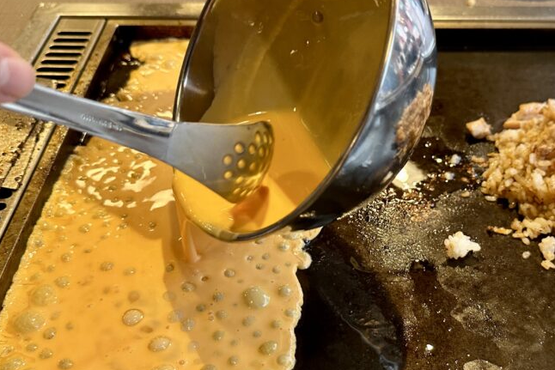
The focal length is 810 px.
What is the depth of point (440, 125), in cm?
67.1
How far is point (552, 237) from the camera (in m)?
0.59
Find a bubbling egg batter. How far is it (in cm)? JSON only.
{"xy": [134, 307], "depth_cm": 53.0}
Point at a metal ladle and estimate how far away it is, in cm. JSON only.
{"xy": [167, 140], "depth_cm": 44.2}
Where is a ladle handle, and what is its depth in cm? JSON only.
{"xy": [99, 119], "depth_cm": 40.1}
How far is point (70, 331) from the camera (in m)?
0.51
